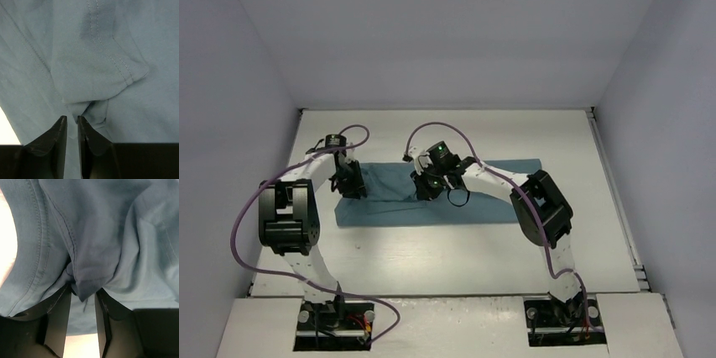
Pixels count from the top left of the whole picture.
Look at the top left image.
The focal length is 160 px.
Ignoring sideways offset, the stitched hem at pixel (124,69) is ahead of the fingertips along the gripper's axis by 3 cm.
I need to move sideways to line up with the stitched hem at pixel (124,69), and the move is 5 cm right.
